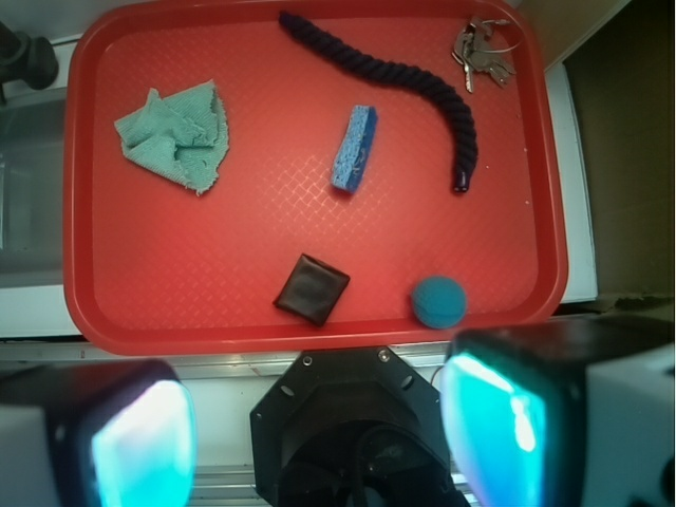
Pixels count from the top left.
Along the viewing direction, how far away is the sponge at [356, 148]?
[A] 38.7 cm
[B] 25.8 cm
B

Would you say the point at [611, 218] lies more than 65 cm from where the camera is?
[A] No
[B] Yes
A

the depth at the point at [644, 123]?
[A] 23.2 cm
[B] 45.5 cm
A

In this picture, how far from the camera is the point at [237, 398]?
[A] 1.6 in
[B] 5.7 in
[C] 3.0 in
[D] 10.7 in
D

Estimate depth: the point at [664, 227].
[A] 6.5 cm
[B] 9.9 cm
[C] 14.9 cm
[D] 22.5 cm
D

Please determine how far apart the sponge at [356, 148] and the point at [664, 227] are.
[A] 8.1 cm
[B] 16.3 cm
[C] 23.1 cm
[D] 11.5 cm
C

